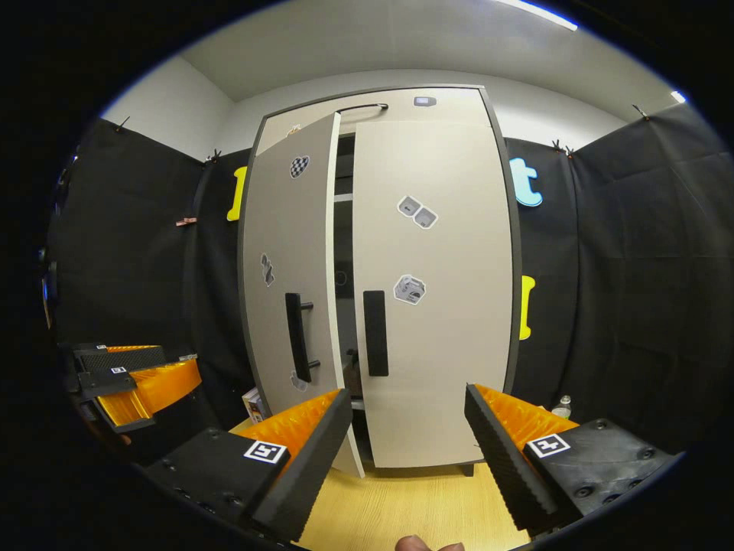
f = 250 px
Ranking the spot at (x=469, y=252) and the spot at (x=244, y=374) by depth, the farther comes out as the spot at (x=244, y=374).
In this image, the depth of the spot at (x=542, y=259) is roughly 89 cm.
The distance from the camera to the spot at (x=399, y=95) is 38 cm.
